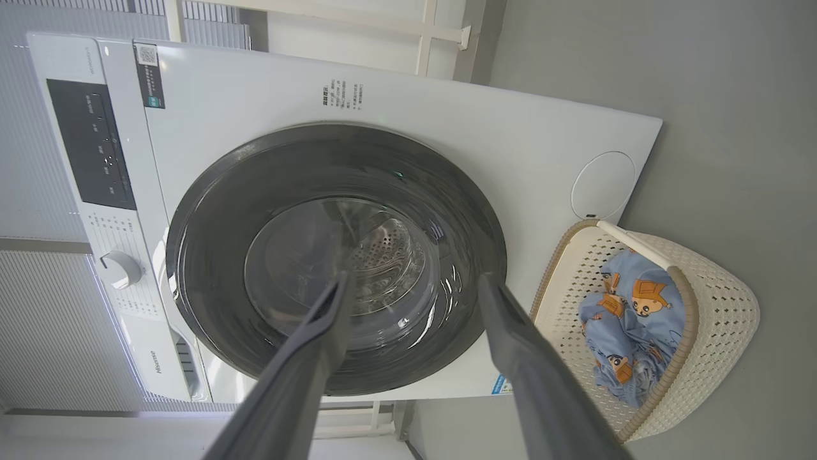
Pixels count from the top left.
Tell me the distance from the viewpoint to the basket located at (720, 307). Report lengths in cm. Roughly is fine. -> 31 centimetres
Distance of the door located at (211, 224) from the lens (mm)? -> 378 millimetres
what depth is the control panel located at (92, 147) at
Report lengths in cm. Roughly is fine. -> 39 centimetres
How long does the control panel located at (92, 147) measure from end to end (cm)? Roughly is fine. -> 16 centimetres
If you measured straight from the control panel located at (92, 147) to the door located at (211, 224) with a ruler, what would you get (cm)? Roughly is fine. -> 20 centimetres
